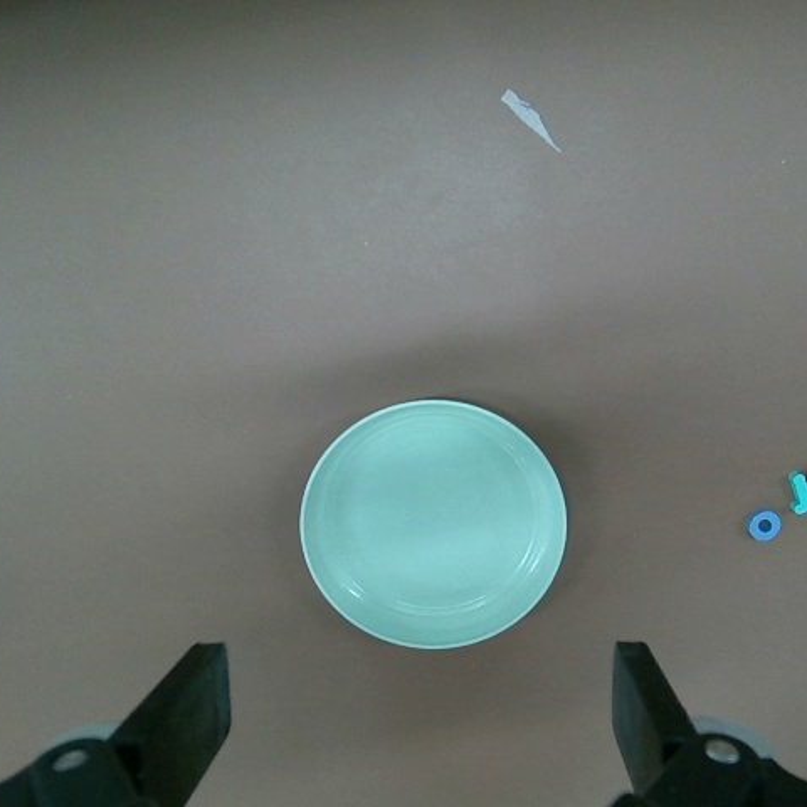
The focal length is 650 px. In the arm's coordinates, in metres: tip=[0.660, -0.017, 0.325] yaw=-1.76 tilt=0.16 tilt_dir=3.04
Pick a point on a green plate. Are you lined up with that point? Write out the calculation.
Green plate: at (434, 513)
Where the gripper would land: (443, 386)
Offset right in the picture ≈ -0.009 m
Offset up in the picture ≈ -0.100 m
Picture right, in the arm's axes = (cos(yaw), sin(yaw)) = (cos(-1.76), sin(-1.76)) = (-0.188, -0.982)
Picture up, in the arm's axes = (-sin(yaw), cos(yaw)) = (0.982, -0.188)
Move = offset right × picture right + offset up × picture up = -0.009 × (-0.188, -0.982) + (-0.100) × (0.982, -0.188) = (-0.097, 0.028) m
Goal = tip + move = (0.660, -0.017) + (-0.097, 0.028) = (0.563, 0.011) m
Distance to move = √((-0.097)² + 0.028²) = 0.101 m
Lined up (within 0.02 m)? 0.101 ≥ 0.02, so no
